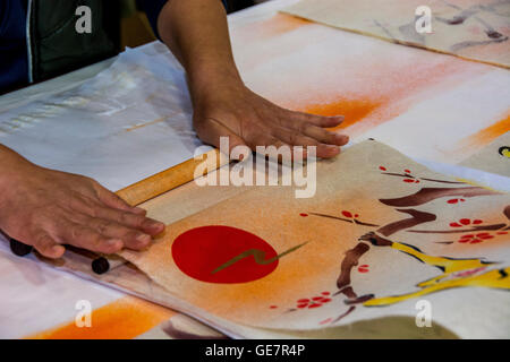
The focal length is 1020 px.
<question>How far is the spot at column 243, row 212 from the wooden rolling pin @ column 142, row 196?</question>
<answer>12.2 centimeters</answer>
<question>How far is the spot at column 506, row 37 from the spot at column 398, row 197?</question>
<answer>61.9 centimeters</answer>
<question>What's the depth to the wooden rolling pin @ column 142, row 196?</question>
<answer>112.1 centimeters</answer>
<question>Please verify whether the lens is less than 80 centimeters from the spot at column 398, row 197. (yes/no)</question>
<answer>no</answer>
